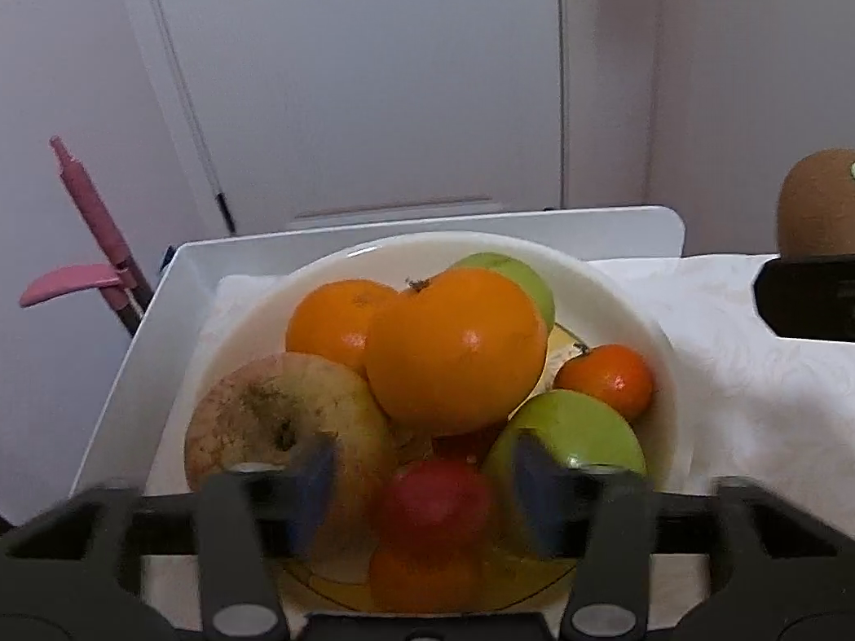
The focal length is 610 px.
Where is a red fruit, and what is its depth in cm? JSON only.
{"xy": [434, 511], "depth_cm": 17.1}
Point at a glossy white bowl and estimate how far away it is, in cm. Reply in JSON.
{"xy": [593, 308], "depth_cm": 26.7}
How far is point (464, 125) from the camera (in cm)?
119.9
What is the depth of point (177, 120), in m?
1.17
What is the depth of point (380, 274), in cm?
29.8
